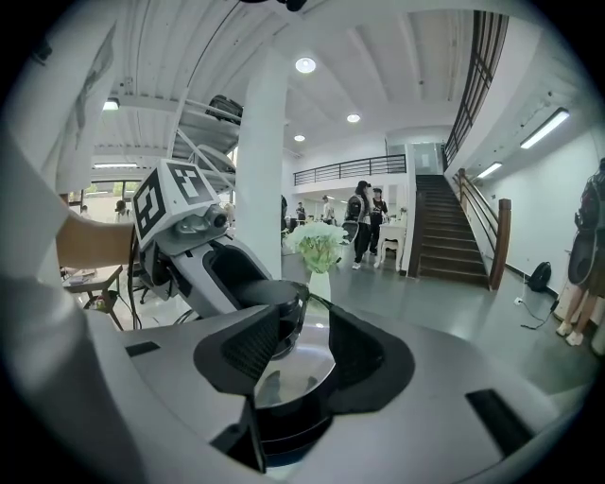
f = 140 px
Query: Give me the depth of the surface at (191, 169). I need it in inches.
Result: 5.3
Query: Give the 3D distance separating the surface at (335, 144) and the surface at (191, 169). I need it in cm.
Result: 817.1
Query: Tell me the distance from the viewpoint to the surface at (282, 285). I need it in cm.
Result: 16.6
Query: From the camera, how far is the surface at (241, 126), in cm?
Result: 83.7
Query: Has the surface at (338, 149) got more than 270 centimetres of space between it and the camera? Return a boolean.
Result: True
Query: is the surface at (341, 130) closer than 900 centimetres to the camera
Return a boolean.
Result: True
